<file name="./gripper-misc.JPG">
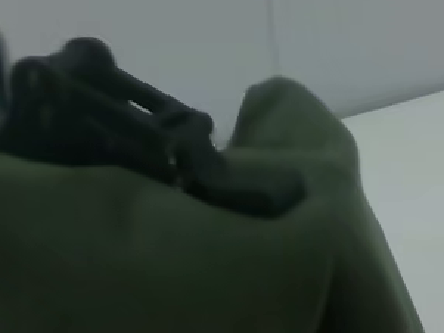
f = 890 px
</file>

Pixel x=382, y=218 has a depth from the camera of 71.2 centimeters.
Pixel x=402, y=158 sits 89.1 centimeters from the camera.
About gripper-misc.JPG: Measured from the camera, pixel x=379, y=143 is 95.4 centimeters away.
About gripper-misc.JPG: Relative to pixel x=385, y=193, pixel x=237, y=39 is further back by 21.5 centimeters.
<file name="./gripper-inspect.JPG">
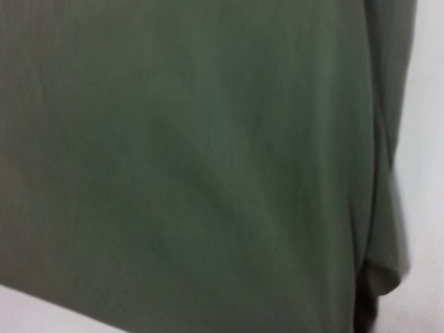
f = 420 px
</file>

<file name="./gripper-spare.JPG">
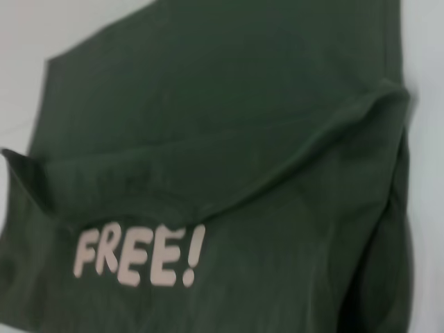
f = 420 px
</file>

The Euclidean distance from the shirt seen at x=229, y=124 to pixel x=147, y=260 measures 14.5 centimeters.
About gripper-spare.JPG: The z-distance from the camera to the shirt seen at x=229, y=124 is 38.1 centimeters.
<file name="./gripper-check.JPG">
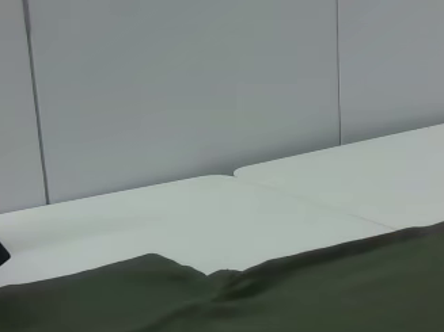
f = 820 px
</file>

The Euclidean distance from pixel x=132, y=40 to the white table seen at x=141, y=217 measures 20.0 centimeters.
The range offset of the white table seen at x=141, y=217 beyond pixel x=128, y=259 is 13.3 centimeters.
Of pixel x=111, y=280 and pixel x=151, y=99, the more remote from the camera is pixel x=151, y=99.
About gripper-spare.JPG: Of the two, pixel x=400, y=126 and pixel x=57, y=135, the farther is pixel x=57, y=135.
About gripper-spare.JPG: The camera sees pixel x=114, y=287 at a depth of 40.0 centimeters.
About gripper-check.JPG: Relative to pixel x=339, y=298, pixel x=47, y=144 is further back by 28.1 centimeters.
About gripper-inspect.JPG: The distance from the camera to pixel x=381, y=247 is 18.7 centimeters.
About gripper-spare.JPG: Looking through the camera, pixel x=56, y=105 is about 61.4 centimeters away.
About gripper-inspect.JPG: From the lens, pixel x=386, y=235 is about 18.7 centimeters away.
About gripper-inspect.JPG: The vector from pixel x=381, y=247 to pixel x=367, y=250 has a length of 0.6 centimeters.
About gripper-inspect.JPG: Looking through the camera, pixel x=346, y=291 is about 19.1 centimeters away.
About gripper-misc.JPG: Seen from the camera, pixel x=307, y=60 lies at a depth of 105.9 centimeters.
